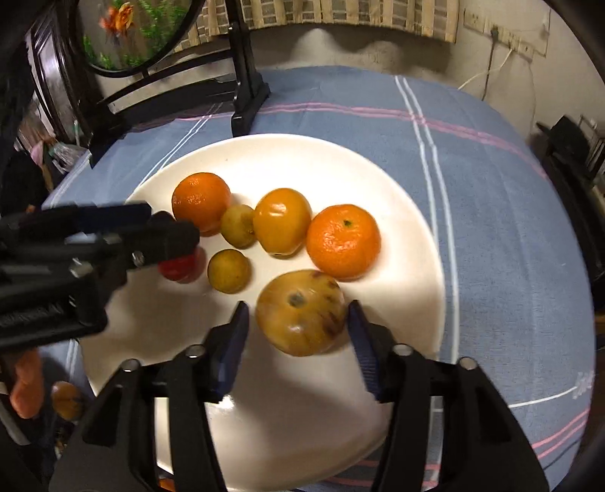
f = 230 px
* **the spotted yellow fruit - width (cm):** 4.4
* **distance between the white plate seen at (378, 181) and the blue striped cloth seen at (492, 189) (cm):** 13.1
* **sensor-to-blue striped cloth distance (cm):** 16.1
